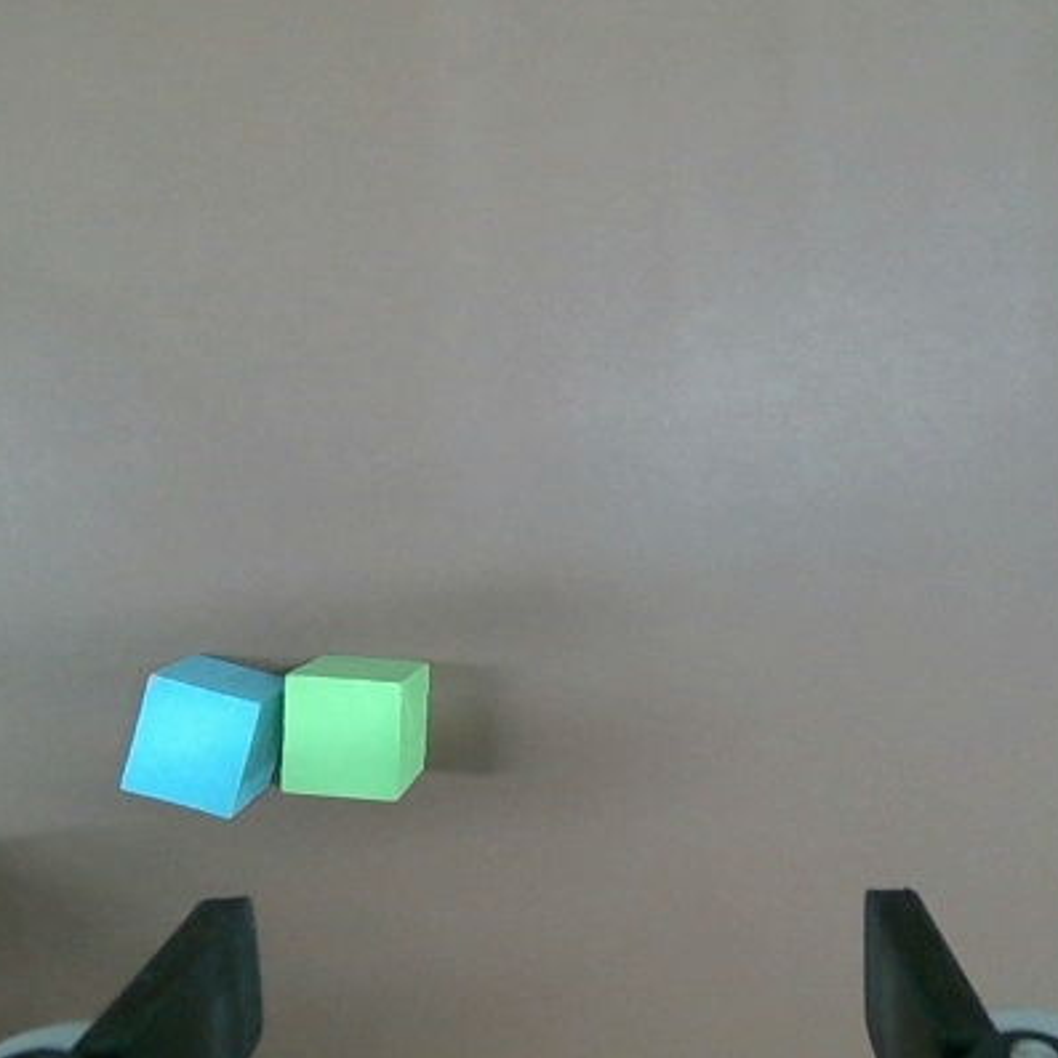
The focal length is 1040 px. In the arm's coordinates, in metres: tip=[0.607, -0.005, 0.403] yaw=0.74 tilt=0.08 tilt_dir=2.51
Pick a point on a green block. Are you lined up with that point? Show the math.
Green block: at (350, 707)
Where the gripper would land: (619, 614)
Error right in the picture: about -0.133 m
Error up in the picture: about -0.037 m
Picture right, in the arm's axes = (cos(yaw), sin(yaw)) = (cos(0.74), sin(0.74)) = (0.738, 0.674)
Picture up, in the arm's axes = (-sin(yaw), cos(yaw)) = (-0.674, 0.738)
Move = error right * picture right + error up * picture up = -0.133 * (0.738, 0.674) + (-0.037) * (-0.674, 0.738) = (-0.073, -0.117) m
Target = tip + move = (0.607, -0.005) + (-0.073, -0.117) = (0.534, -0.122) m
Length of the move = sqrt((-0.073)^2 + (-0.117)^2) = 0.138 m
Lined up (within 0.02 m)? 0.138 >= 0.02, so no
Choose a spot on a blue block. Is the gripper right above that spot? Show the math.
Blue block: at (209, 734)
Where the gripper would land: (619, 614)
Error right in the picture: about -0.204 m
Error up in the picture: about -0.050 m
Picture right, in the arm's axes = (cos(yaw), sin(yaw)) = (cos(0.74), sin(0.74)) = (0.738, 0.674)
Picture up, in the arm's axes = (-sin(yaw), cos(yaw)) = (-0.674, 0.738)
Move = error right * picture right + error up * picture up = -0.204 * (0.738, 0.674) + (-0.050) * (-0.674, 0.738) = (-0.117, -0.174) m
Target = tip + move = (0.607, -0.005) + (-0.117, -0.174) = (0.490, -0.179) m
Length of the move = sqrt((-0.117)^2 + (-0.174)^2) = 0.210 m
Lined up (within 0.02 m)? 0.210 >= 0.02, so no
